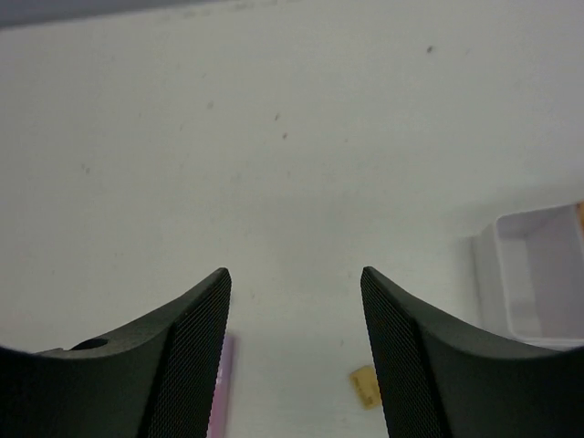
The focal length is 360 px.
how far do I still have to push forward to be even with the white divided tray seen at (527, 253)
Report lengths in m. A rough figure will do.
around 0.10 meters
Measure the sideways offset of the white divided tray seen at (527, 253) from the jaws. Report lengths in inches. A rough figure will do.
right 8 inches
